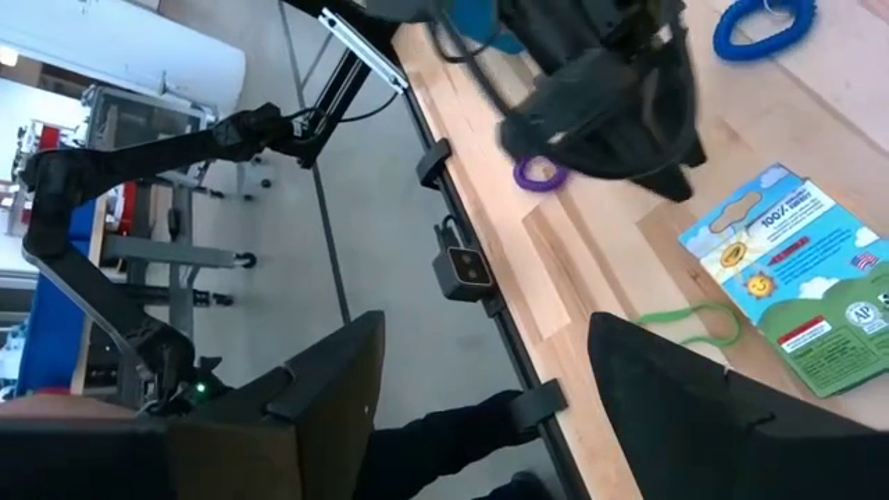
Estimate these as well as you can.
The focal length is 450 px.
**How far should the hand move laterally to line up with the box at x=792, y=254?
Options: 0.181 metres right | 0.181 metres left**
0.181 metres right

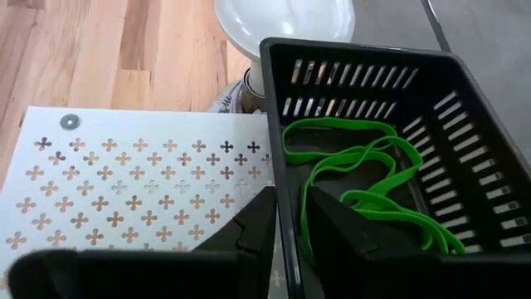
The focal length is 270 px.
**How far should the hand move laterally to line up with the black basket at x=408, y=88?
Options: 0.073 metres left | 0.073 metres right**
0.073 metres right

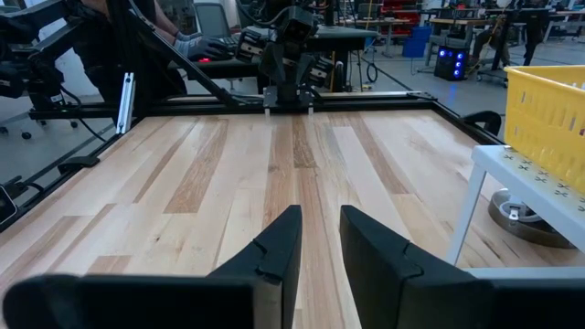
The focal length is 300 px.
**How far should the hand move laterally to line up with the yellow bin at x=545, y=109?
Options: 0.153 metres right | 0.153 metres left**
0.153 metres right

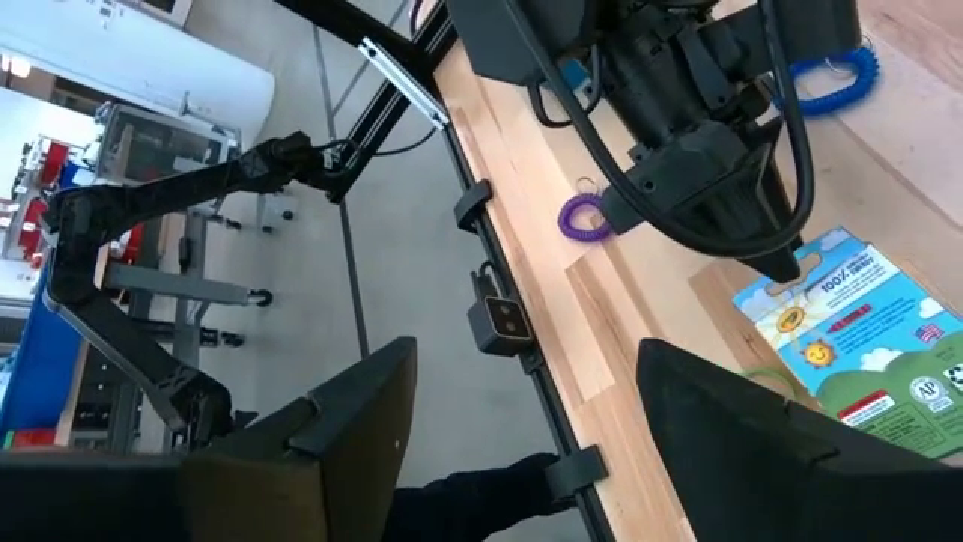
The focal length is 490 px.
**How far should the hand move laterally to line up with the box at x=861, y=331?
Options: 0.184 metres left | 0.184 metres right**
0.184 metres right

